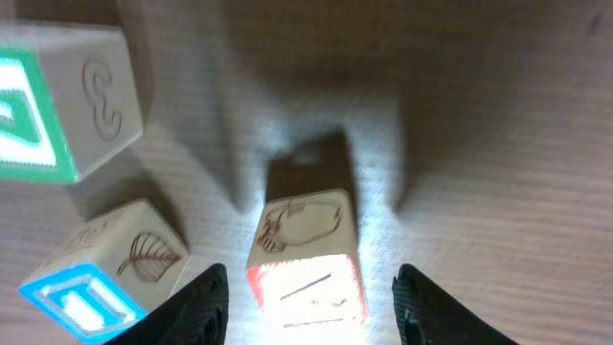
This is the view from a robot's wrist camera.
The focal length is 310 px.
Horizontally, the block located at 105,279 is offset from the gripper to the left.
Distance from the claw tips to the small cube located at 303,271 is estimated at 0.7 in.
